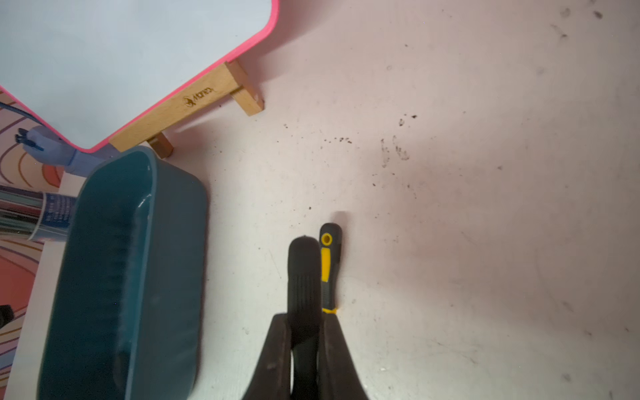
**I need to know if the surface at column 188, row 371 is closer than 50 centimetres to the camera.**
Yes.

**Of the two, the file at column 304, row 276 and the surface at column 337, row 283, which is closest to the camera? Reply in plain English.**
Between the file at column 304, row 276 and the surface at column 337, row 283, the lens is nearest to the file at column 304, row 276.

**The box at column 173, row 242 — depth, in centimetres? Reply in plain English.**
The range from the camera to the box at column 173, row 242 is 20.0 centimetres.

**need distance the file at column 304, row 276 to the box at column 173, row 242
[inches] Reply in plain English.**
The 3D distance between the file at column 304, row 276 and the box at column 173, row 242 comes to 6.5 inches.

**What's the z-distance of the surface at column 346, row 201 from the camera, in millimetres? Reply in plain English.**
The z-distance from the camera to the surface at column 346, row 201 is 181 millimetres.

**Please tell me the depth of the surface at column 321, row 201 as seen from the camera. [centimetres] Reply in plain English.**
In camera coordinates, the surface at column 321, row 201 has a depth of 19.1 centimetres.

